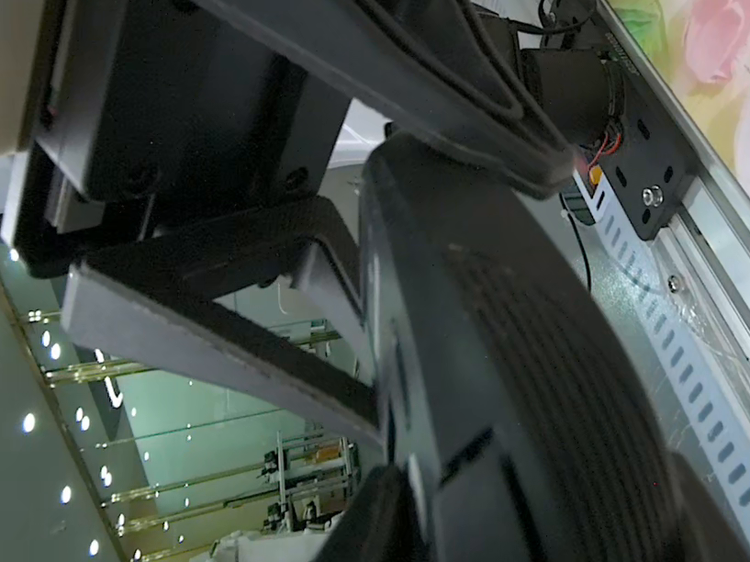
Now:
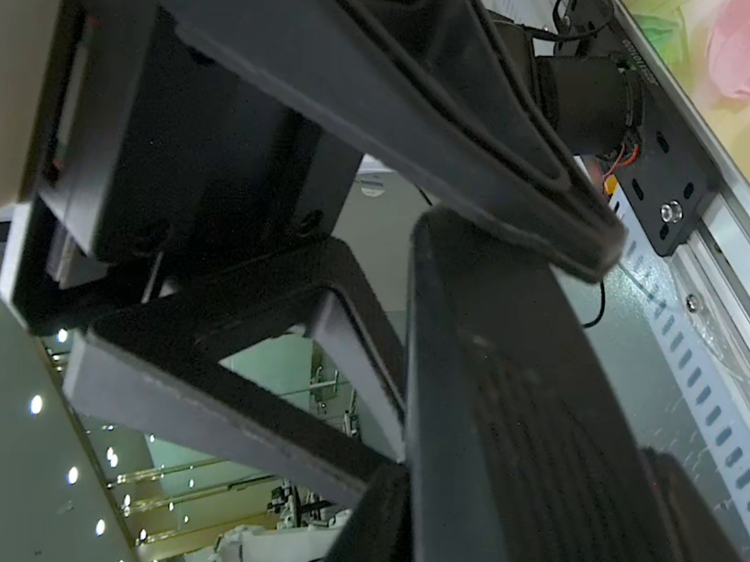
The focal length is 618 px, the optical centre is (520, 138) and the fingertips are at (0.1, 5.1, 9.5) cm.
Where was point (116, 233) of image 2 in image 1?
[106, 173]
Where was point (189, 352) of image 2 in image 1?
[177, 286]
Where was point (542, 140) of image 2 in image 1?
[499, 79]
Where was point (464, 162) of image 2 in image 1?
[419, 87]
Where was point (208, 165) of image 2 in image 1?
[193, 117]
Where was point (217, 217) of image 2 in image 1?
[203, 167]
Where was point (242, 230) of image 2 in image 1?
[229, 182]
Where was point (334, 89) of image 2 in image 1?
[298, 24]
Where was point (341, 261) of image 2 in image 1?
[326, 215]
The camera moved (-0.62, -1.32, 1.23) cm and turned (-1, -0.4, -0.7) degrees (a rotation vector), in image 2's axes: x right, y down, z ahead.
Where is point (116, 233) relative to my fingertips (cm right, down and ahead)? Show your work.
Same point in image 1: (106, 173)
Lens distortion: small
Corrected for the turn = (106, 173) rotated by (1, 0.4, 0.7) degrees = (112, 157)
Disparity in y = 157 − 233 = -76 px
Pixels from centre = 157 − 138 = 19 px
Depth = (focal length × move down − pixels from centre × move ahead) / disparity = (618 × (-1.32) − 19 × 1.23) / (-76) = (-815.76 − 23.37) / (-76) = -839.13 / (-76) = 11.0 cm
Right of the camera = (x − centre x) × depth / focal length = (116 − 520) × 11.0 / 618 = -7.2 cm
Down from the camera = (y − centre y) × depth / focal length = (233 − 138) × 11.0 / 618 = 1.7 cm
Offset = (right, down, depth) − fingertips = (-7.2, 1.7, 11.0) − (0.1, 5.1, 9.5) = (-7.3, -3.4, 1.5) cm
Would closing now pinch that exact spot? no
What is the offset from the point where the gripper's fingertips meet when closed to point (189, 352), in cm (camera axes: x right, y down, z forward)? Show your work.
Same point in image 1: (177, 286)
Lens distortion: small
Corrected for the turn = (177, 286) rotated by (1, 0.4, 0.7) degrees = (182, 270)
Disparity in y = 270 − 352 = -82 px
Pixels from centre = 270 − 138 = 132 px
Depth = (focal length × move down − pixels from centre × move ahead) / disparity = (618 × (-1.32) − 132 × 1.23) / (-82) = (-815.76 − 162.36) / (-82) = -978.12 / (-82) = 11.9 cm
Right of the camera ≈ -6.4 cm
Down from the camera ≈ 3.9 cm
Offset = (right, down, depth) − fingertips = (-6.4, 3.9, 11.9) − (0.1, 5.1, 9.5) = (-6.5, -1.2, 2.4) cm
Would closing now pinch that exact spot? no
